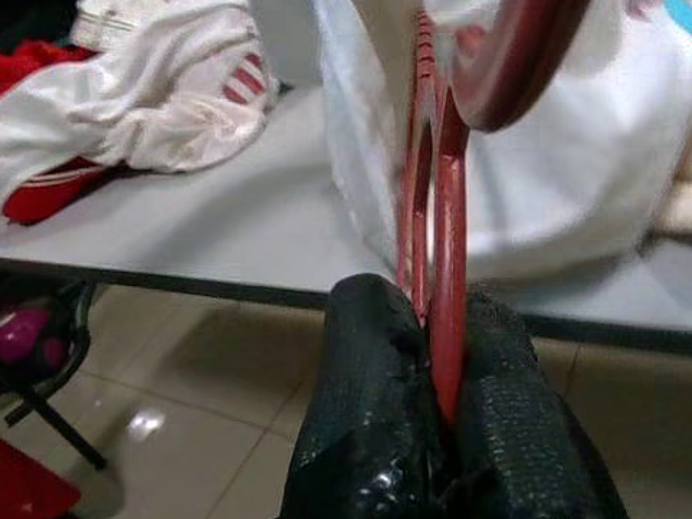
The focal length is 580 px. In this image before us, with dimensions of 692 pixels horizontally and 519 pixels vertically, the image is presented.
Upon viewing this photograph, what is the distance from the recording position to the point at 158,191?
1.679ft

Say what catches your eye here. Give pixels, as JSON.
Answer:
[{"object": "red wire", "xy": [443, 249]}]

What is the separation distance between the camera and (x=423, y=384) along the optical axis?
0.063 m

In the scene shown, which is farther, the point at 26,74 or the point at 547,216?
the point at 26,74

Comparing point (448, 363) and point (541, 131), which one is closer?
point (448, 363)

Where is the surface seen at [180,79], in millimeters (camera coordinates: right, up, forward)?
(-162, 177, 576)

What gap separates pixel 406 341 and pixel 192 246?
0.352 m

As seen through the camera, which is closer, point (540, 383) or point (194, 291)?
point (540, 383)

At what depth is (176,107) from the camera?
526 millimetres

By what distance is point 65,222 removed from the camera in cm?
54.1

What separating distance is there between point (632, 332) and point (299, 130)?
1.127 feet

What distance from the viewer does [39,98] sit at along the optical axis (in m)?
0.530

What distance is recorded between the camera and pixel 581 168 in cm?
21.0

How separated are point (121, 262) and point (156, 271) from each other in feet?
0.157

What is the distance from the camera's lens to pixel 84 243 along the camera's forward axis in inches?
19.02

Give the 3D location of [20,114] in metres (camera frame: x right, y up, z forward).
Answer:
(-0.293, 0.131, 0.535)

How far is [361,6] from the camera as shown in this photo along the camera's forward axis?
0.178 m

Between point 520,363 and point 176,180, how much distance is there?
491 mm
